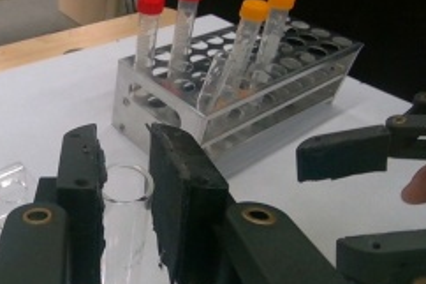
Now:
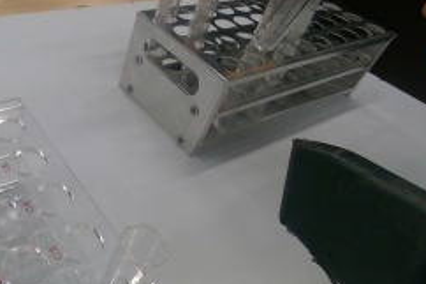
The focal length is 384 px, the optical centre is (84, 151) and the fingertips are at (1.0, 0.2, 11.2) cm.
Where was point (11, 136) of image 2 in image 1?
[16, 197]
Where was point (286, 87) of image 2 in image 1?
[266, 108]
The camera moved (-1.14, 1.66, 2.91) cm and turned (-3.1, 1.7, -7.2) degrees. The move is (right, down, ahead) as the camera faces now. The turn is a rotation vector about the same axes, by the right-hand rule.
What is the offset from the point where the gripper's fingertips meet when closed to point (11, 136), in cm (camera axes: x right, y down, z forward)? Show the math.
In image 1: (16, 197)
Lens distortion: small
With the camera's turn undone = (16, 197) rotated by (3.1, -1.7, 7.2) degrees = (1, 167)
Disparity in y = 167 - 136 = 31 px
Pixels from centre = 167 - 151 = 16 px
Depth = (focal length · move down - pixels from centre · move ahead) / disparity = (384 · 1.66 - 16 · 2.91) / 31 = (637.44 - 46.56) / 31 = 590.88 / 31 = 19.1 cm
Right of the camera = (x - centre x) · depth / focal length = (11 - 84) · 19.1 / 384 = -3.6 cm
Down from the camera = (y - centre y) · depth / focal length = (136 - 151) · 19.1 / 384 = -0.7 cm
Offset = (right, down, depth) - fingertips = (-3.6, -0.7, 19.1) - (1.0, 0.2, 11.2) = (-4.6, -0.9, 7.9) cm
Between the fingers? no
